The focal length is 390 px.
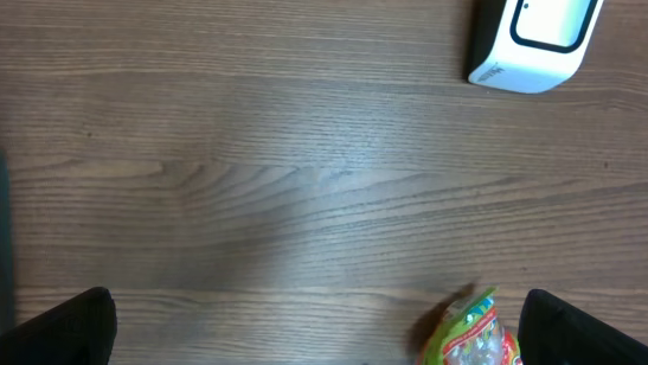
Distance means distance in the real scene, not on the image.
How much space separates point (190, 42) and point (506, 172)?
357 millimetres

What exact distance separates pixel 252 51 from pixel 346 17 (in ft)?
0.34

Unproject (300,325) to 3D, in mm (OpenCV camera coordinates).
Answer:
(-24, 143, 387)

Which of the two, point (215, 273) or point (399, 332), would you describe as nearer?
point (215, 273)

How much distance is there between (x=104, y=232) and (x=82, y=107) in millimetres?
123

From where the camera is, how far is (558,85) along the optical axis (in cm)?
42.9

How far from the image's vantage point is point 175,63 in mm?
372

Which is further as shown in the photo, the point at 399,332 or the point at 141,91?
the point at 399,332

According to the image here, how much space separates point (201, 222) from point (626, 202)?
465mm

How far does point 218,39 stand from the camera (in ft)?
1.24

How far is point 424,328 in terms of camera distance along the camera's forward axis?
406 mm

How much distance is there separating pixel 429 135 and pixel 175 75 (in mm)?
265

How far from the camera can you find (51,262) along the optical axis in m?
0.35

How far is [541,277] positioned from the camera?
0.42 meters

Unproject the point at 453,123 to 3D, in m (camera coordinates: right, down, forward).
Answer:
(0.137, -0.063, 0.412)

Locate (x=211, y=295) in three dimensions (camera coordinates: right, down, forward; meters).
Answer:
(-0.110, 0.111, 0.375)

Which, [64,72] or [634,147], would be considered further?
[634,147]

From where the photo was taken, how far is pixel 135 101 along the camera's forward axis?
0.37 metres

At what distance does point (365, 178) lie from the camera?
15.66 inches

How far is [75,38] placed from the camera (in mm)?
359

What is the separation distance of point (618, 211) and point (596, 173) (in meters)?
0.05
